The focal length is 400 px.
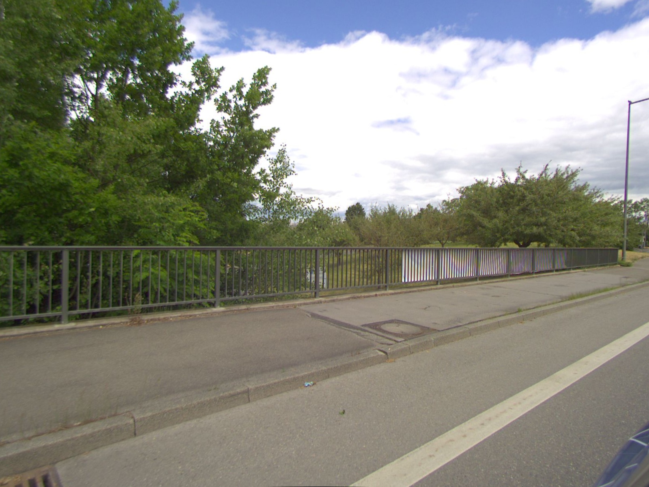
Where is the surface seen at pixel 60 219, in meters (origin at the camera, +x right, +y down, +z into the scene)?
(-4.36, -0.39, 6.59)

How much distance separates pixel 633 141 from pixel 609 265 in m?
9.30

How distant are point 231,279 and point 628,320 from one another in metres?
8.87

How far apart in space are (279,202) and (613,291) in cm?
976

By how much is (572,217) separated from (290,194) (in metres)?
20.3

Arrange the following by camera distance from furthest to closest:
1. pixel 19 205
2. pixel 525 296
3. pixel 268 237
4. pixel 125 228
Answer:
1. pixel 268 237
2. pixel 525 296
3. pixel 125 228
4. pixel 19 205

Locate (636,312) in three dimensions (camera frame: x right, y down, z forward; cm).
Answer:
(662, 141, 866)

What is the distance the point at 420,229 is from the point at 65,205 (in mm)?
35033

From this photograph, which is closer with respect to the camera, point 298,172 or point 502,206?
point 298,172

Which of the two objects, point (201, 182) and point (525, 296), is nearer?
point (201, 182)

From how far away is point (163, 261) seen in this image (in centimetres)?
690

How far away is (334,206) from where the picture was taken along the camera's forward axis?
11.2 meters

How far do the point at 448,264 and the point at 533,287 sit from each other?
2.51 meters

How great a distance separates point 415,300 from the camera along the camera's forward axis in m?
8.47

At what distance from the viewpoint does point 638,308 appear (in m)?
9.34

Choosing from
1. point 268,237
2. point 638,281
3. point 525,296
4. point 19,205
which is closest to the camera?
point 19,205

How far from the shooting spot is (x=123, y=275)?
6.84 meters

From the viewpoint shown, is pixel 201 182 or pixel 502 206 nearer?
pixel 201 182

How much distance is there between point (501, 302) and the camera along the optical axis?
8.71 metres

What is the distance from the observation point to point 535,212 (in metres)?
24.7

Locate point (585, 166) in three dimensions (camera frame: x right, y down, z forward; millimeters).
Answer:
(20055, -5672, 31119)

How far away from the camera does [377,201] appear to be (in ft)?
211

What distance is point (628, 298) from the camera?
10761 mm
